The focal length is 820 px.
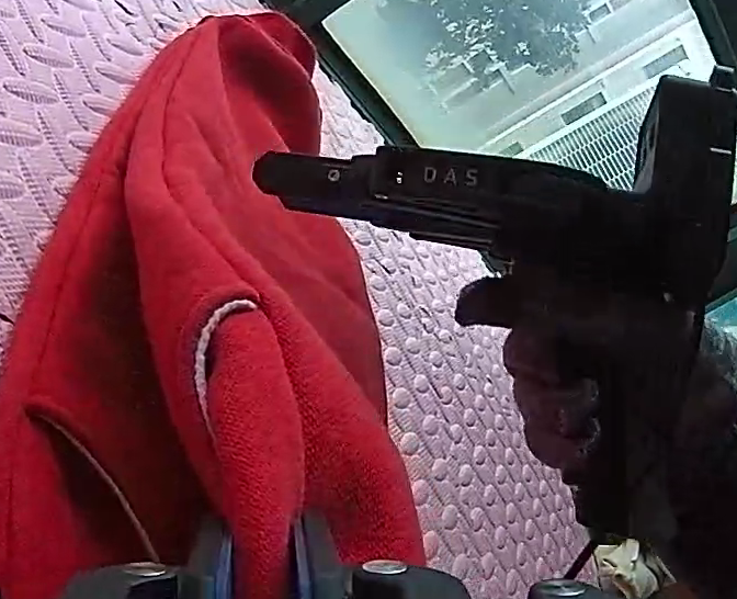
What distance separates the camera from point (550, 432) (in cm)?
31.7

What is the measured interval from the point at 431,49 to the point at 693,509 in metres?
0.681

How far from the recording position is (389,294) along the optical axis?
61.6 centimetres

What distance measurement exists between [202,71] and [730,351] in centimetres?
27.0

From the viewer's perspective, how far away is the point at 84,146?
13.56 inches

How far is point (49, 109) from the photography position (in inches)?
13.08

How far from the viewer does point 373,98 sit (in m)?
0.905

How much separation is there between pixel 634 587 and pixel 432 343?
0.342 meters

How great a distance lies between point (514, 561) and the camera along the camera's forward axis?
0.565 metres

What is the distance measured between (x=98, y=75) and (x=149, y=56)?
74 millimetres

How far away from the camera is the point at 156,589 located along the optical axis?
0.101 m

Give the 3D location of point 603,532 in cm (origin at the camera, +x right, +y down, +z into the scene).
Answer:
(9.8, 9.3, 31.4)

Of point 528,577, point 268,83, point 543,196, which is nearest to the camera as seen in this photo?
point 543,196

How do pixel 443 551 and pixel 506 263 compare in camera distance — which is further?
pixel 443 551

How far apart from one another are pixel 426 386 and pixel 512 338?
263mm

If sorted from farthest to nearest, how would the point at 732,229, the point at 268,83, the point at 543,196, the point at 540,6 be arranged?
the point at 732,229, the point at 540,6, the point at 268,83, the point at 543,196

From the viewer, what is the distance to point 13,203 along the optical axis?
27.8 centimetres

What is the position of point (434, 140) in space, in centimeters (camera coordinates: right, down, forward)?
(8.2, -19.1, 97.4)

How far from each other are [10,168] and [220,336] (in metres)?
0.156

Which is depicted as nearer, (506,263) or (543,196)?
(543,196)

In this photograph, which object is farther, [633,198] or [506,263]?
[506,263]

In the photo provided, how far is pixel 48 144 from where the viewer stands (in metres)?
0.318

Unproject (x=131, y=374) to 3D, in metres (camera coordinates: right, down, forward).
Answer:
(-0.068, 0.021, 0.226)
